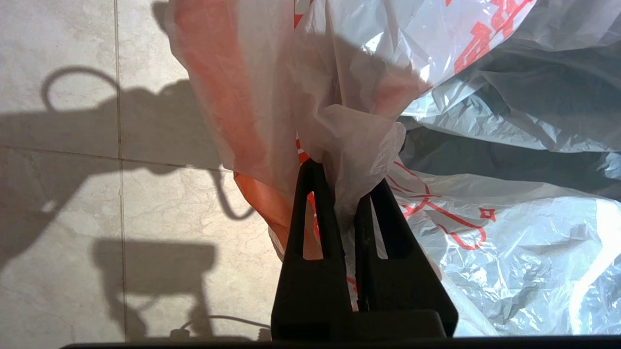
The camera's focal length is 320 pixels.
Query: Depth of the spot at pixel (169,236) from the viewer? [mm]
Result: 443 millimeters
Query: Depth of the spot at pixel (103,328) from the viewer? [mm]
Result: 461 millimeters
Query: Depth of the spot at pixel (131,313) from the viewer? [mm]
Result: 460 millimeters
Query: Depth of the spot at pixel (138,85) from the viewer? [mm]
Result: 370 millimeters
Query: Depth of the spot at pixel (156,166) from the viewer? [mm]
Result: 407 millimeters
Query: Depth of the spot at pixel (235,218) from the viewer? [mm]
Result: 455 millimeters
